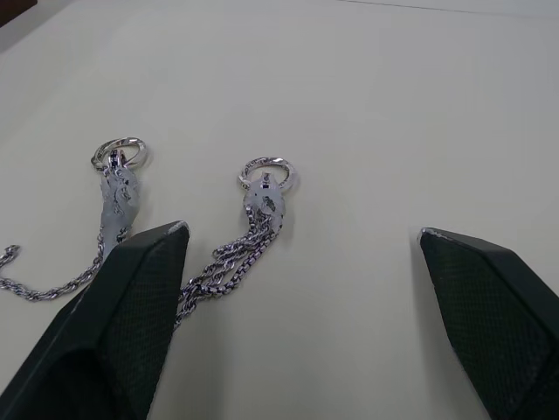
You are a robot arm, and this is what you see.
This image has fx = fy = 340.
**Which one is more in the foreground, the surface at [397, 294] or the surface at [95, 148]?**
The surface at [397, 294]

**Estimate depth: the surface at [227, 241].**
11 centimeters

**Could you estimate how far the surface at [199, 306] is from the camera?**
10 centimeters

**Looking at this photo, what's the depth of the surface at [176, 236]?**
9 centimeters

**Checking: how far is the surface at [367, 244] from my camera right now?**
11 centimeters

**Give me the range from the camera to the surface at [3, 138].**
14 centimeters

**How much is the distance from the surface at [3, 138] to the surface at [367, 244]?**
15 centimeters

